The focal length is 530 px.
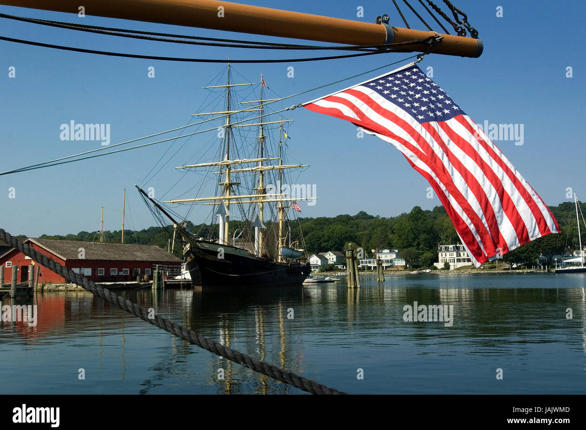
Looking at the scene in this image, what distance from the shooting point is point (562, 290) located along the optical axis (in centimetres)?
5253

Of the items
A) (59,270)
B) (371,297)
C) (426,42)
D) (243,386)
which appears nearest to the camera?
(59,270)

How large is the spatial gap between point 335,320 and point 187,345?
1022 cm

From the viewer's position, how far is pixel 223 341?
1765 cm

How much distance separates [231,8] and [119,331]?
17.4 meters

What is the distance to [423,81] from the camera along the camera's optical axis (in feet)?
24.9

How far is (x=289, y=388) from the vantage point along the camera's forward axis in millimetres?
10640

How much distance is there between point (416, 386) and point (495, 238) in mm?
5684

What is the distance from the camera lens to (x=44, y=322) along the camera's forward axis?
2413 centimetres

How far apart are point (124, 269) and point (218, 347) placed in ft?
202

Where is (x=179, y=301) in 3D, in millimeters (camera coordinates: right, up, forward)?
(-8410, -6415, 38939)

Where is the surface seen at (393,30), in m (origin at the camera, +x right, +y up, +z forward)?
(1.20, 2.19, 6.27)

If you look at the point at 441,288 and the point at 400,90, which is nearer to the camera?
the point at 400,90

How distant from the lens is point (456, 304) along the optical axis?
119 feet

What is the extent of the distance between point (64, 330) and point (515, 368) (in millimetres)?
16560

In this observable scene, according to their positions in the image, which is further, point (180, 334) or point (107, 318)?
point (107, 318)

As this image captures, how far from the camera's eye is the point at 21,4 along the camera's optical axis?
4792 millimetres

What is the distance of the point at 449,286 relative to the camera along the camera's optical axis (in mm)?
68573

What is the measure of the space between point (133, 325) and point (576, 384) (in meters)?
17.0

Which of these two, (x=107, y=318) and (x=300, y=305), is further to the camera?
(x=300, y=305)

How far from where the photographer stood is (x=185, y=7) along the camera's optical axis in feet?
17.0

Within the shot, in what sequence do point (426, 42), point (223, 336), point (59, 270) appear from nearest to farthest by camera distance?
point (59, 270), point (426, 42), point (223, 336)

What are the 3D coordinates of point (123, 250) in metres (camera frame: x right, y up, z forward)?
(-20.63, -4.37, 63.86)
